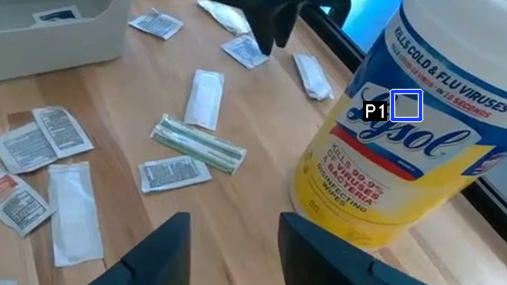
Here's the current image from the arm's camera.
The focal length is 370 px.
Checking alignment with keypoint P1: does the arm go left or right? Keypoint P1? right.
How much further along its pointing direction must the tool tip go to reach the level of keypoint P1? 11 cm forward.
